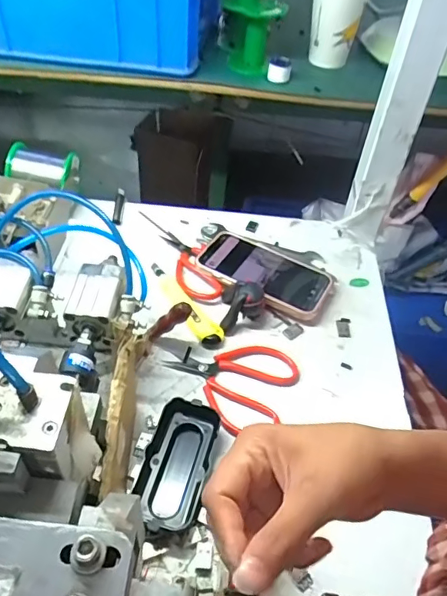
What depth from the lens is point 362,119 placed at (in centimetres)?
64.9

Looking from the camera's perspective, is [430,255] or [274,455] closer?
[274,455]

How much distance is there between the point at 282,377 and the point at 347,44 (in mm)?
448

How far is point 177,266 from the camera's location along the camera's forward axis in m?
0.58

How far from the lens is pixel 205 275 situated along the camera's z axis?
1.841 ft

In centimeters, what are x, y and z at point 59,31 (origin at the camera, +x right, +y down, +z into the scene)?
(-19.6, -31.9, 59.4)

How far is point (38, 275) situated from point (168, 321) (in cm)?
12.6

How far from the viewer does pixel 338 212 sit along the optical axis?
987 mm

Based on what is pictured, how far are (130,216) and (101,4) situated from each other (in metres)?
0.24

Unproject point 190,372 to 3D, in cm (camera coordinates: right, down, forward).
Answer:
(-3.3, 7.4, 48.5)

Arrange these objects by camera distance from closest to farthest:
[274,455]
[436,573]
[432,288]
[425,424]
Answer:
[274,455], [436,573], [425,424], [432,288]

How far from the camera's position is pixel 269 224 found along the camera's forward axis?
2.139ft

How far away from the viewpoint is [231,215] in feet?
2.15

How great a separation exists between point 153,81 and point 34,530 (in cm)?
52.7

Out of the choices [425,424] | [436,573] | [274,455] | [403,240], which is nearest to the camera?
[274,455]

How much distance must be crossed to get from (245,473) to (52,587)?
109mm

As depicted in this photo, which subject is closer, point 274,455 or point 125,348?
point 274,455

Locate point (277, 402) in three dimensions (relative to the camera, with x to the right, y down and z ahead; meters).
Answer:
(0.051, 0.099, 0.467)

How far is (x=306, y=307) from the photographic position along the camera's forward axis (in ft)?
1.73

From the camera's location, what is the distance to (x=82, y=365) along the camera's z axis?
0.37 meters

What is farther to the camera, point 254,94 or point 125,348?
point 254,94

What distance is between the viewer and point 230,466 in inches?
10.13

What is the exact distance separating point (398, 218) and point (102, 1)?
0.60m
